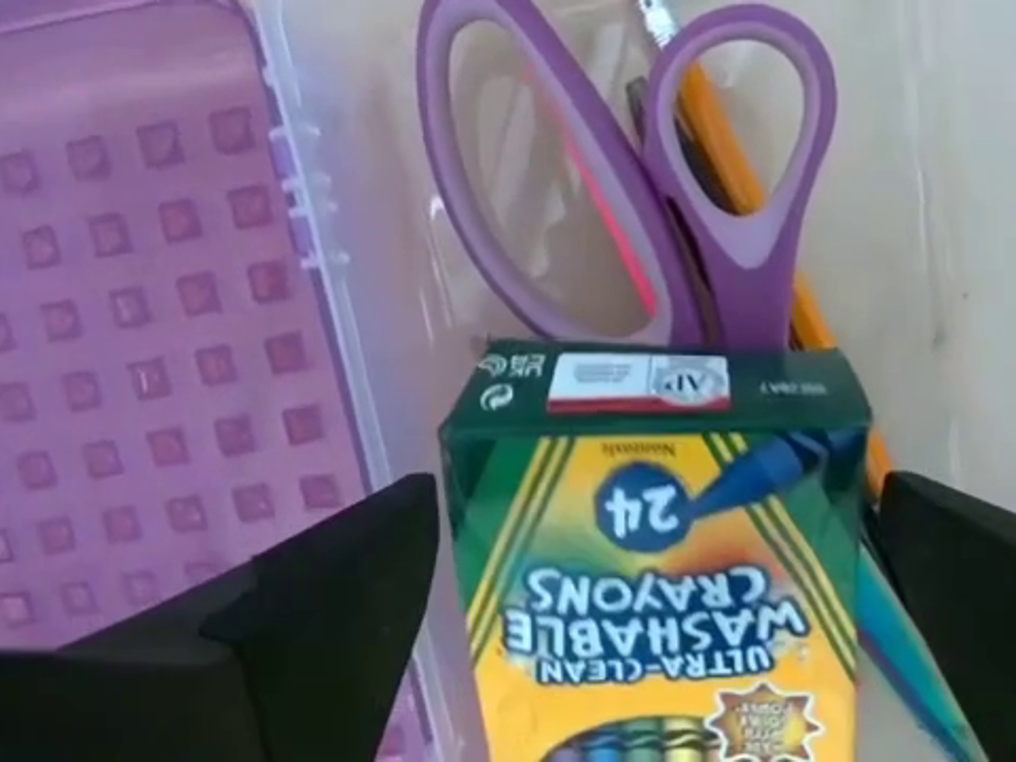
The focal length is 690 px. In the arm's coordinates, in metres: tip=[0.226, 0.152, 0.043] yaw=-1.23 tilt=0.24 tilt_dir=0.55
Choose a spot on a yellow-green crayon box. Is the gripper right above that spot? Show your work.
Yellow-green crayon box: at (655, 466)
Where the gripper would land: (665, 507)
Offset right in the picture ≈ -0.002 m
Offset up in the picture ≈ 0.007 m
Picture right, in the arm's axes = (cos(yaw), sin(yaw)) = (cos(-1.23), sin(-1.23)) = (0.334, -0.942)
Picture up, in the arm's axes = (-sin(yaw), cos(yaw)) = (0.942, 0.334)
Move = offset right × picture right + offset up × picture up = -0.002 × (0.334, -0.942) + 0.007 × (0.942, 0.334) = (0.006, 0.004) m
New position = tip + move = (0.226, 0.152) + (0.006, 0.004) = (0.232, 0.156) m
Distance to move = √(0.006² + 0.004²) = 0.007 m
Lined up (within 0.02 m)? 0.007 < 0.02, so yes
